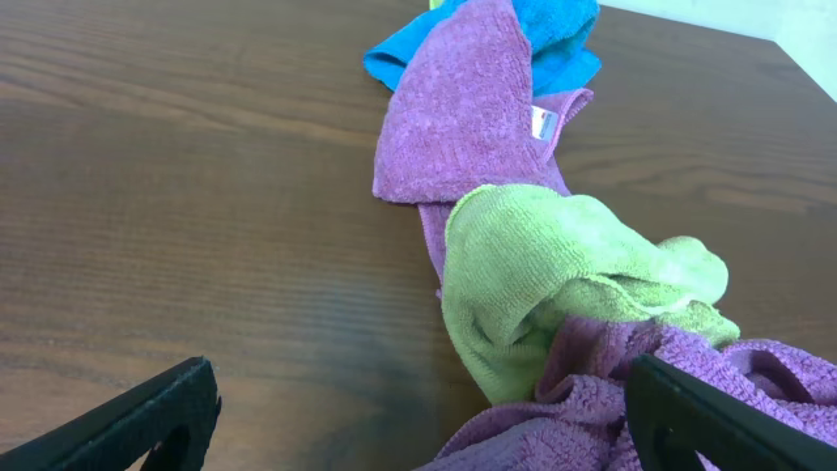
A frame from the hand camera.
- In the camera on the hand, the white tag is how much up or down from the gripper center line?
- 0.022 m up.
- What distance is the green cloth at pixel (547, 261) from the camera at?
- 0.165 m.
- What direction, left or right, puts the gripper in line with the white tag?
- Right.
